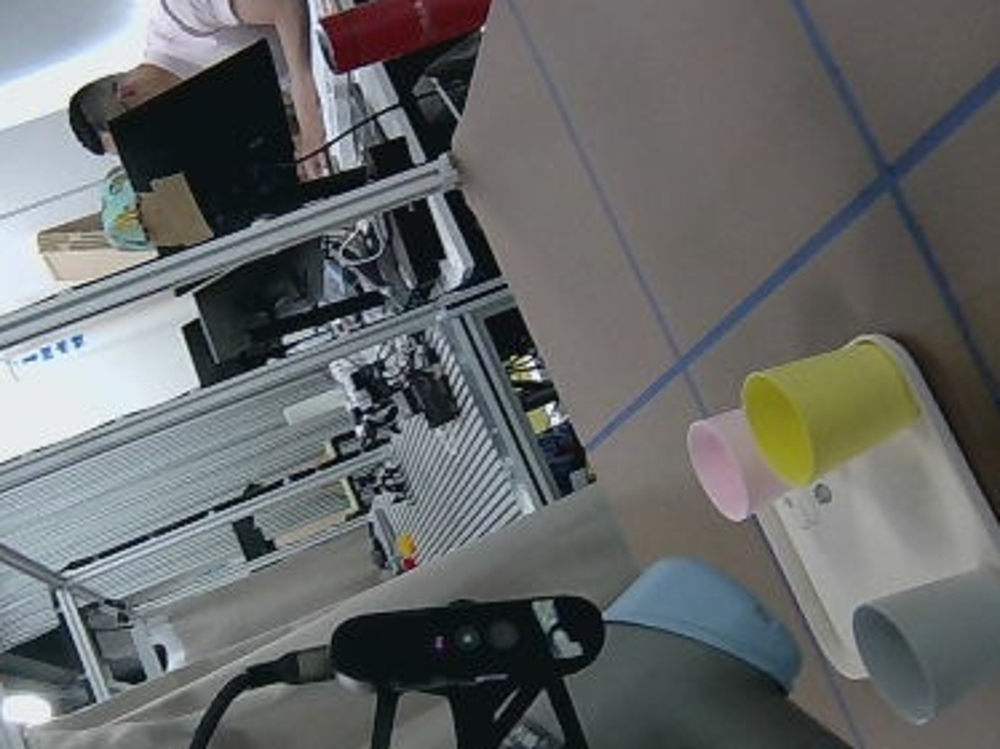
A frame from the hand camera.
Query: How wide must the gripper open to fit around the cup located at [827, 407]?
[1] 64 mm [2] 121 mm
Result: 1
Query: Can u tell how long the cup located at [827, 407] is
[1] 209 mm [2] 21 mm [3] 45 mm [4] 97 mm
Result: 4
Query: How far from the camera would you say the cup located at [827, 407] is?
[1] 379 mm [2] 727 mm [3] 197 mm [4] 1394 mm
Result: 2
